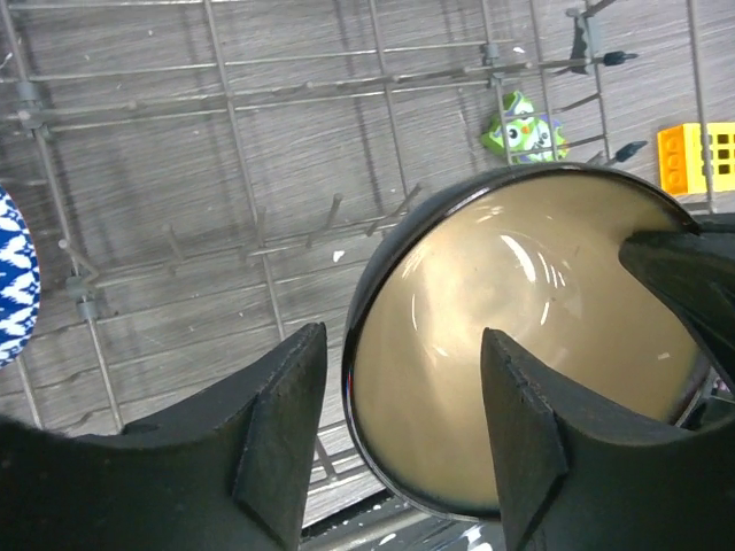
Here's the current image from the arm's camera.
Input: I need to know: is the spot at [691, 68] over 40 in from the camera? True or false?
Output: false
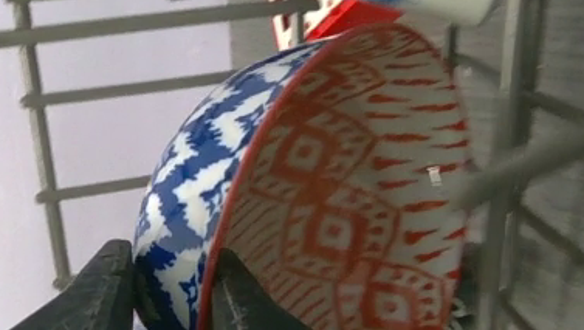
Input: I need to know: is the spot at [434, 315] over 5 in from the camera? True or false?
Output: true
